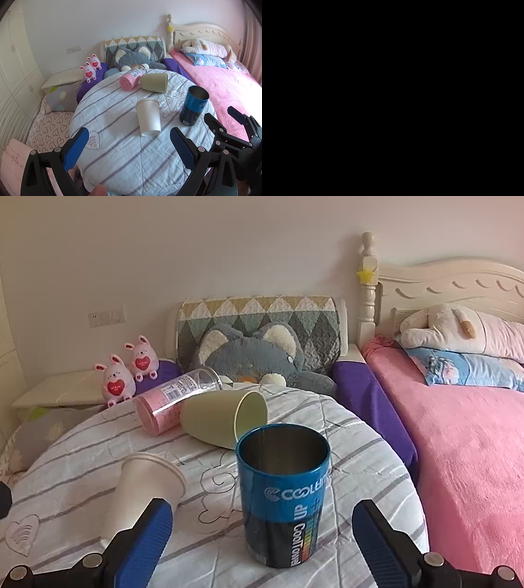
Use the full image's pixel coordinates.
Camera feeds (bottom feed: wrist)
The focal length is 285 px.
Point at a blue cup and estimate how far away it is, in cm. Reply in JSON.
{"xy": [284, 497], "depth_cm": 17.9}
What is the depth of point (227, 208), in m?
0.98
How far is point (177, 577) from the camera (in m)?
0.22
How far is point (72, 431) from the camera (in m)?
0.44
